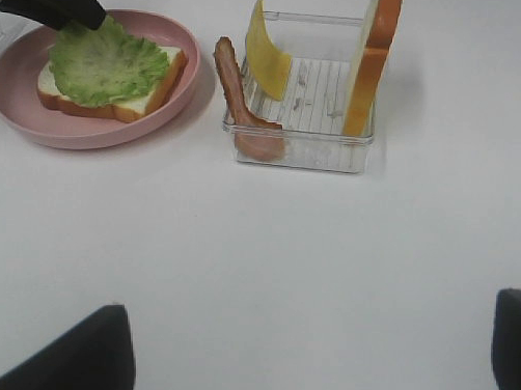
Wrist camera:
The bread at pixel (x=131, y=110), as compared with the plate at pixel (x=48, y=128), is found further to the right in the image.
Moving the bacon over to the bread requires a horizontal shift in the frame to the left.
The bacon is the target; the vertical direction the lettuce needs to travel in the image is down.
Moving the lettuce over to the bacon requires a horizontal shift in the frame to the right.
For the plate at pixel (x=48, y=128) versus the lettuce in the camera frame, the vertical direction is down.
